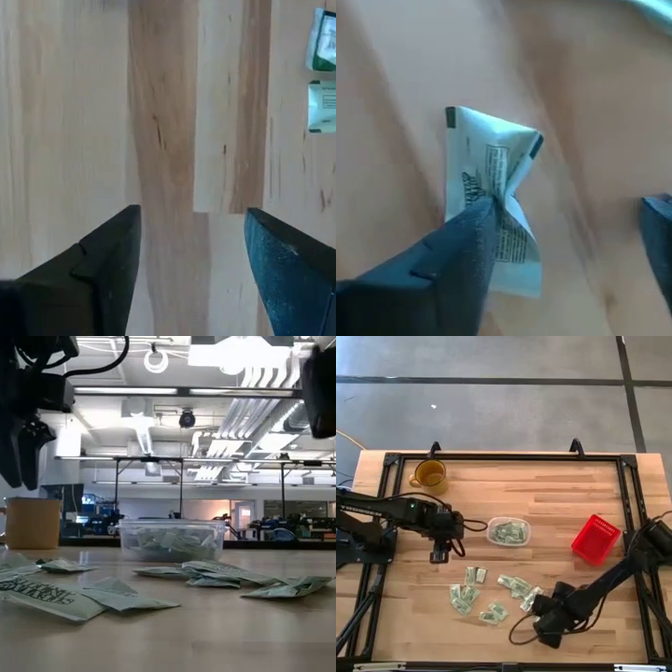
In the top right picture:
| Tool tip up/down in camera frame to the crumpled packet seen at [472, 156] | up |
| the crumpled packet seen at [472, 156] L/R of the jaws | left |
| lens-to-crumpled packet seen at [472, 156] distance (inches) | 4.1 |
